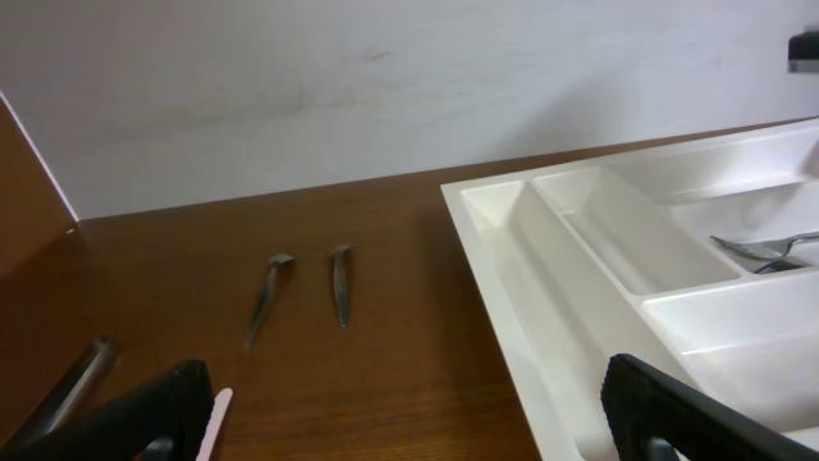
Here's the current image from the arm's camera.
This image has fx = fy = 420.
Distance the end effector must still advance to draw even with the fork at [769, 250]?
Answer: 24.5 centimetres.
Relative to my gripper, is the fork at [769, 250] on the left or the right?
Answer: Right, judging by the image.
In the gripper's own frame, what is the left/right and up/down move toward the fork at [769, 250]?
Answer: The gripper should go 31.2 centimetres to the right and 10.0 centimetres down.
